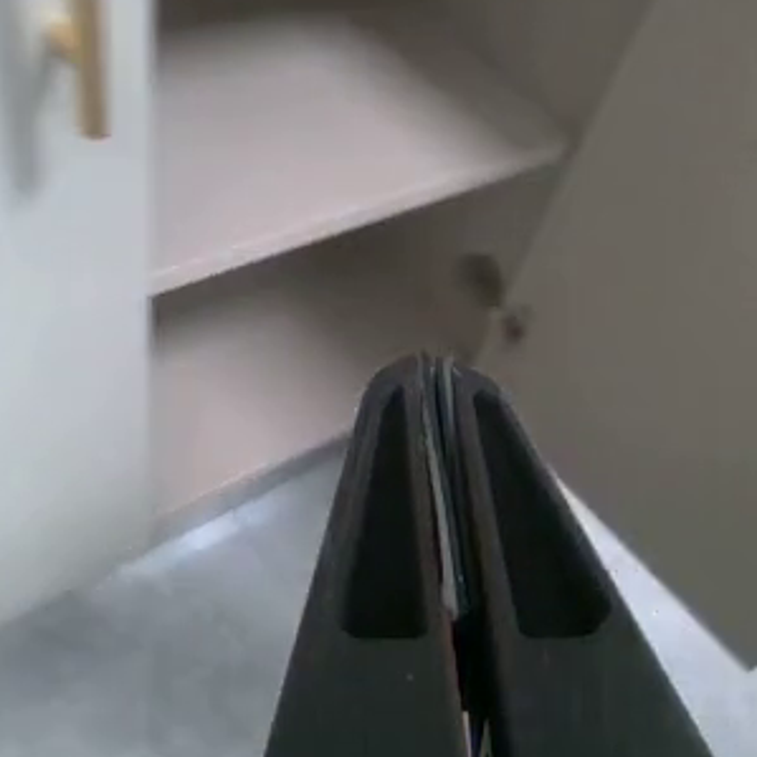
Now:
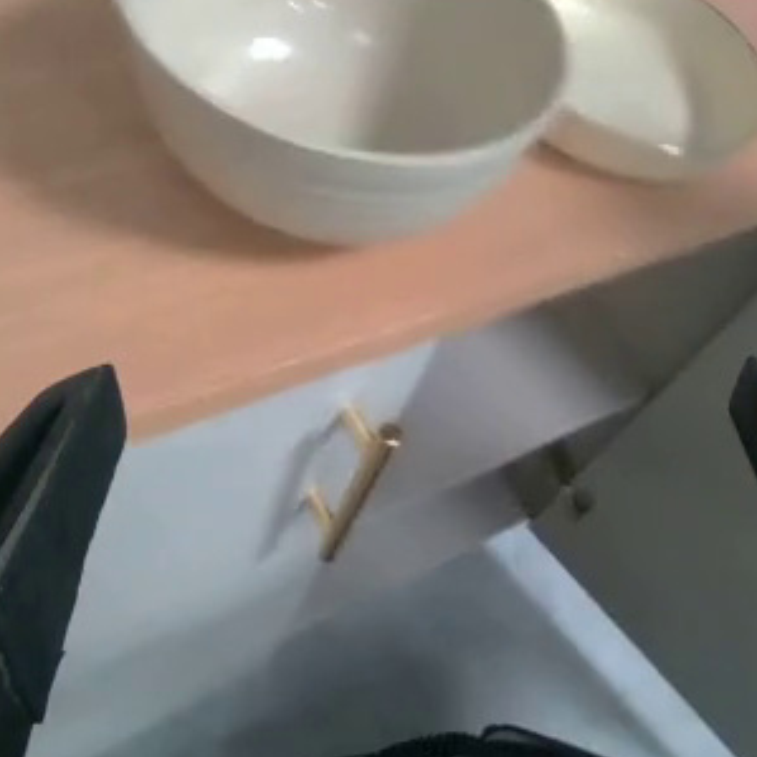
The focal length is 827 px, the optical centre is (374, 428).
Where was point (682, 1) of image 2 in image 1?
out of view
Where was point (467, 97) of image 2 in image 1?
out of view
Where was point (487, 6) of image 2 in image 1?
out of view
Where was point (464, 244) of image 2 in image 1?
out of view
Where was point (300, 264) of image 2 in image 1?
out of view
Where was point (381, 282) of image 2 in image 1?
out of view
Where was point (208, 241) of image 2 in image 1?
out of view
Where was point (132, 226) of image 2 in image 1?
out of view
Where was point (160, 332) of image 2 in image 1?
out of view
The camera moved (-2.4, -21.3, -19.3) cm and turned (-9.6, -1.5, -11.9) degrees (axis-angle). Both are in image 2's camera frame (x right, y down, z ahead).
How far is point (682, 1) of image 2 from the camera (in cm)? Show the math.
Match in image 1: out of view, so can't triangulate
Depth ≈ 37.1 cm
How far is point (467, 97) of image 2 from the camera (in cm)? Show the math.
Match in image 1: out of view, so can't triangulate
Depth ≈ 28.9 cm
